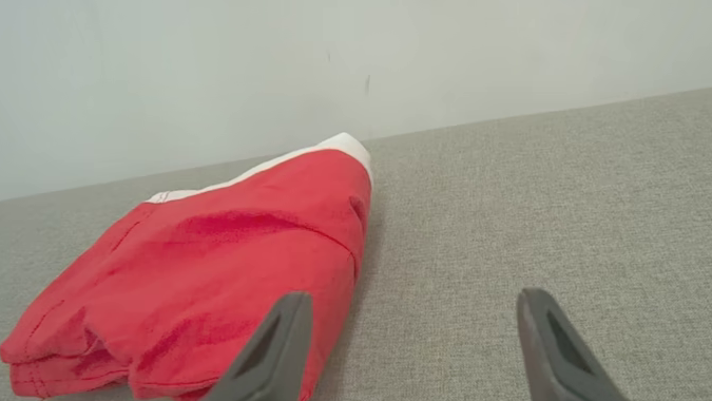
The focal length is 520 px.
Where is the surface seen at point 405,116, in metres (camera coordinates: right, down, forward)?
(0.058, -0.095, 0.610)

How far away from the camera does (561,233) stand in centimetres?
26.4

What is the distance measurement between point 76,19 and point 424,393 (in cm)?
60.7

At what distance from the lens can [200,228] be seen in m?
0.263

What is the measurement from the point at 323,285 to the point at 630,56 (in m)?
0.463

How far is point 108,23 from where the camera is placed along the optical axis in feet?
2.070

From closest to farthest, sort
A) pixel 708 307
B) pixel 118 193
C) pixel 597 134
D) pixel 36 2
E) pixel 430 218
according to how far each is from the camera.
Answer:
pixel 708 307 → pixel 430 218 → pixel 597 134 → pixel 118 193 → pixel 36 2

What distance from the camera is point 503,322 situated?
0.730ft

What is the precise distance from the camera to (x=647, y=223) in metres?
0.254

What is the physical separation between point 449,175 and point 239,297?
18.5cm

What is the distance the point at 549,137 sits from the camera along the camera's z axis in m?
0.372

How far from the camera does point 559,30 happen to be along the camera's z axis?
1.753ft

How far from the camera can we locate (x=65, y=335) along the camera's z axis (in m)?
0.231

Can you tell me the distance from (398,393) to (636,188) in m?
0.187

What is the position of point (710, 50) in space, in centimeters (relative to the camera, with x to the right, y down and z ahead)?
(36.1, -15.7, 50.7)

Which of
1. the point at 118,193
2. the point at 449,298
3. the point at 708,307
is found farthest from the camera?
the point at 118,193

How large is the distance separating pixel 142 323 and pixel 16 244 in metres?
0.298

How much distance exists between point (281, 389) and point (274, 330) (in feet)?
0.047

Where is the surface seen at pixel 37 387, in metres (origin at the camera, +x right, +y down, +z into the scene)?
(-0.145, 0.086, 0.242)

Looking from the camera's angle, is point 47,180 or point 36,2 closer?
point 36,2

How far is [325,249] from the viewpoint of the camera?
245 mm

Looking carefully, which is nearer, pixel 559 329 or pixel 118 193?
pixel 559 329

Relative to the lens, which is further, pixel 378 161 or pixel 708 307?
pixel 378 161
